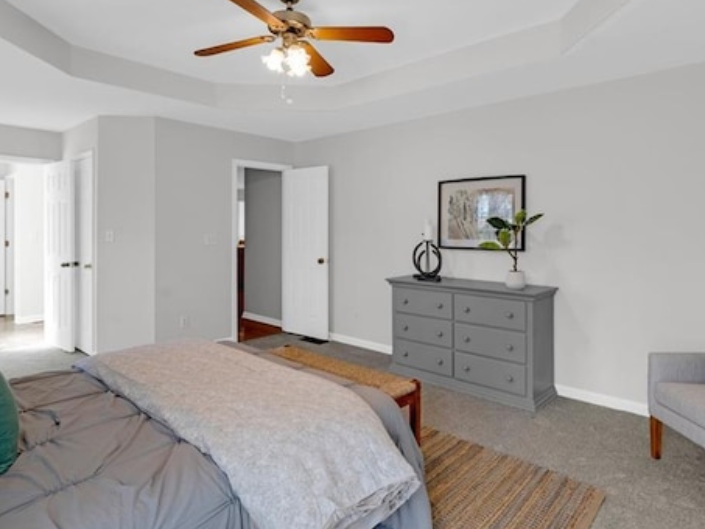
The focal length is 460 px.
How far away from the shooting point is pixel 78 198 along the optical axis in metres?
4.92

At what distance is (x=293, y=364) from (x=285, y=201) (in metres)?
3.53

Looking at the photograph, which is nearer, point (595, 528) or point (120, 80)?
point (595, 528)

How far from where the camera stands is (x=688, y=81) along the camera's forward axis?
2.94 meters

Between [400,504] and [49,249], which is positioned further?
[49,249]

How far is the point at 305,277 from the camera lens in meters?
5.59

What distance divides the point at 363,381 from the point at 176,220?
306 cm

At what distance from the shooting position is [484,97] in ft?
12.3

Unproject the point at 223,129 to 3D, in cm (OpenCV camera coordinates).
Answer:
(-140, -147, 503)

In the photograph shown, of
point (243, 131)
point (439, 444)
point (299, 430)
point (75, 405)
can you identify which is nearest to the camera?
point (299, 430)

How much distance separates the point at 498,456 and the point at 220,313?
11.1 ft

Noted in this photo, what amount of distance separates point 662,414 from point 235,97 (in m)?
4.02

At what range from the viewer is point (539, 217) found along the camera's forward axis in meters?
3.51

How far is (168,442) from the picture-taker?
5.34 feet

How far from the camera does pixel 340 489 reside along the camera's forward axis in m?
1.54

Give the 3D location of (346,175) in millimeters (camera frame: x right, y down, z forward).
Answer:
(-63, -1018, 5186)

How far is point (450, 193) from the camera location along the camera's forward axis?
168 inches

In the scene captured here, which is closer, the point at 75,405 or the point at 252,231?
the point at 75,405

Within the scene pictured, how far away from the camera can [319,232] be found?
5.39 meters

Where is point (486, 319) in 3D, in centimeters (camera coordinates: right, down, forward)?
(105, 43, 362)

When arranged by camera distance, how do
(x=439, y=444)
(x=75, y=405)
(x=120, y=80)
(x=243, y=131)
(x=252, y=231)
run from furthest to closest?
(x=252, y=231), (x=243, y=131), (x=120, y=80), (x=439, y=444), (x=75, y=405)

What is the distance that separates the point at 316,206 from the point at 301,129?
0.89m

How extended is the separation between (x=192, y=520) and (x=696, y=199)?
3.37 metres
